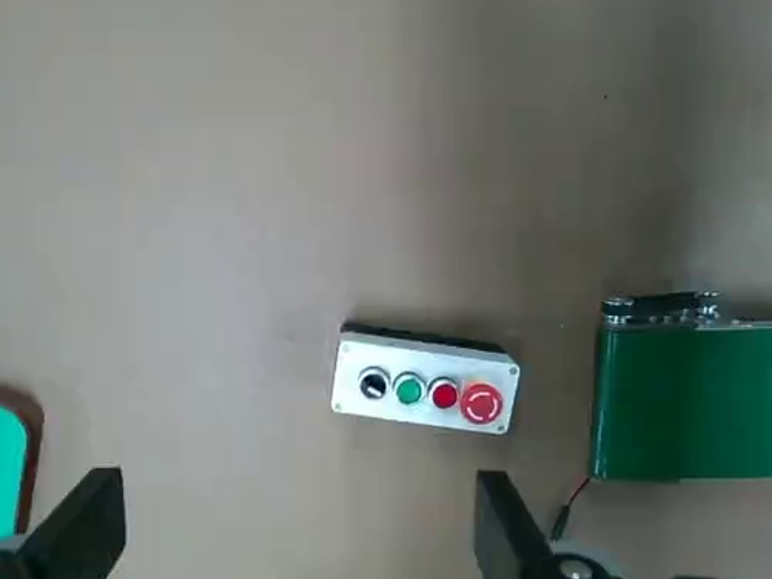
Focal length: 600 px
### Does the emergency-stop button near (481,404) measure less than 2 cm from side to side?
No

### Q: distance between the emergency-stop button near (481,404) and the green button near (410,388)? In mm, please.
That's roughly 65 mm.

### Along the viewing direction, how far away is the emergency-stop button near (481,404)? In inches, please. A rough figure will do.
About 21 in from the camera.

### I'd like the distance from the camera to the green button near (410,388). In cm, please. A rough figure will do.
The green button near (410,388) sits about 55 cm away.

